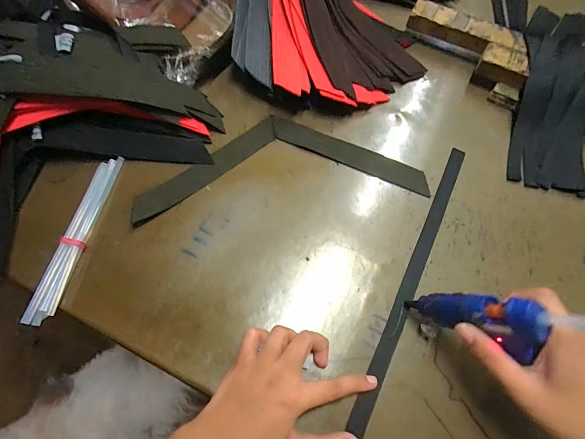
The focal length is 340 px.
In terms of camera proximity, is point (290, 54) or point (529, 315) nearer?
point (529, 315)

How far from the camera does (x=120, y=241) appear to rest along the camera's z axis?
0.36 m

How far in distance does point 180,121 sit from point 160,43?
10.4 cm

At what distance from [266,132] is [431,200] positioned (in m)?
0.22

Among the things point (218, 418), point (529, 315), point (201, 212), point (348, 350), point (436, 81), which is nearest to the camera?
point (529, 315)

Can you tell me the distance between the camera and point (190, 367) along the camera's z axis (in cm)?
30.5

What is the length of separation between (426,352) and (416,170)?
0.681 ft

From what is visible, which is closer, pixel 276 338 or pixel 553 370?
pixel 553 370

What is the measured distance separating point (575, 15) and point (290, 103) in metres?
0.50

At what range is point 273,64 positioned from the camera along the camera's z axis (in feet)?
1.33

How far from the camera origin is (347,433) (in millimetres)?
287

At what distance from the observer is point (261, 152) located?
411 mm

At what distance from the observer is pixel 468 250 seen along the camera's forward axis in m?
0.37

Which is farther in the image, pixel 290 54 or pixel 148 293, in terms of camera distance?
pixel 290 54

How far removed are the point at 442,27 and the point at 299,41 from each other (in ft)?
0.69

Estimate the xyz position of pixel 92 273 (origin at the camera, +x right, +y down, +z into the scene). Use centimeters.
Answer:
(-20.5, 5.6, 34.5)

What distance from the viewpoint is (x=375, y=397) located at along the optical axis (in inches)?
12.05

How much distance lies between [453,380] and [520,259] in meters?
0.15

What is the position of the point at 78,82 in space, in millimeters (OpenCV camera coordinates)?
(-227, -145, 355)

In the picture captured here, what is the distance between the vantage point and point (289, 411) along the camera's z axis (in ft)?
0.89

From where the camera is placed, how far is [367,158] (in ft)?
1.36

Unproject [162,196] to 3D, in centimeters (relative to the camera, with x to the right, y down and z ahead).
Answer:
(-14.6, -2.6, 37.6)

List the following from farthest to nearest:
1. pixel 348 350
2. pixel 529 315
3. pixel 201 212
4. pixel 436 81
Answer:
1. pixel 436 81
2. pixel 201 212
3. pixel 348 350
4. pixel 529 315
